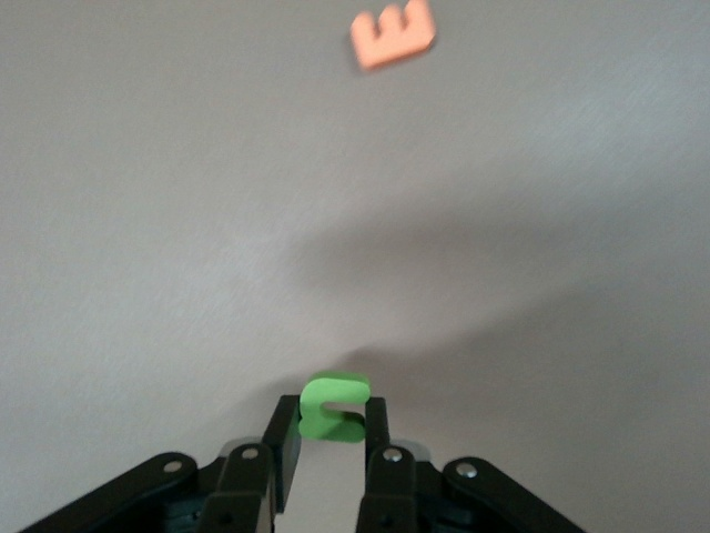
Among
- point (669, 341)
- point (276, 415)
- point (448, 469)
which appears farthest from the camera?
point (669, 341)

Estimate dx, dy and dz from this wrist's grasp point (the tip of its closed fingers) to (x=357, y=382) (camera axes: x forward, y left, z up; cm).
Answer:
(-1.3, -1.0, 2.3)

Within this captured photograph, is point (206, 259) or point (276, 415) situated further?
point (206, 259)

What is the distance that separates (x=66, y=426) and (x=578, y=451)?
0.23 m

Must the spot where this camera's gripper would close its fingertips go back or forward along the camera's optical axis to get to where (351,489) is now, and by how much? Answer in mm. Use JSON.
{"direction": "forward", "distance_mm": 29}

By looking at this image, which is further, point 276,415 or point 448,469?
point 276,415

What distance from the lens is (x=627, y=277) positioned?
186 millimetres

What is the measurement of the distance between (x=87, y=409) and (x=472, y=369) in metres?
0.18

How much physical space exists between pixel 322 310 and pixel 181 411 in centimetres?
8.0

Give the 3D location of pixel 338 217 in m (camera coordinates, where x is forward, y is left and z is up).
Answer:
(0.190, 0.009, 0.024)

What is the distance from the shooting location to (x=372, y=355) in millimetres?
191

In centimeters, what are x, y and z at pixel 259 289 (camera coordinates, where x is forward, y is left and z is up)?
(19.2, 4.4, -0.8)

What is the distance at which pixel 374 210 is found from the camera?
0.19m

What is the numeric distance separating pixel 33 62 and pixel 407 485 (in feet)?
0.77

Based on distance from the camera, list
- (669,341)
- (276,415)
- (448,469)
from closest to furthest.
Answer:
(448,469), (276,415), (669,341)

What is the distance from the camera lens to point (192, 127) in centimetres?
19.2

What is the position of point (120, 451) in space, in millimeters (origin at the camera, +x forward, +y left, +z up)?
(197, 110, -83)

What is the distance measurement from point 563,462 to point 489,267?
0.09 metres

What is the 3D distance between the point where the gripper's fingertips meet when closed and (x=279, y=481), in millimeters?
41

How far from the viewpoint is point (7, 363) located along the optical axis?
0.650ft

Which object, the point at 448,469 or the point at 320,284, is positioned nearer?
the point at 448,469

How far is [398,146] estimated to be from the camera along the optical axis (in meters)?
0.19

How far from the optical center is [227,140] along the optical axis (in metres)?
0.19

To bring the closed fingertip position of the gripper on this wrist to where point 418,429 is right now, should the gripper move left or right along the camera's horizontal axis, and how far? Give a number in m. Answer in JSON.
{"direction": "right", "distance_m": 0.037}

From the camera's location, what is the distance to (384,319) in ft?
0.62

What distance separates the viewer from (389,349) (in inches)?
7.51

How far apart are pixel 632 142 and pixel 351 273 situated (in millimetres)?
134
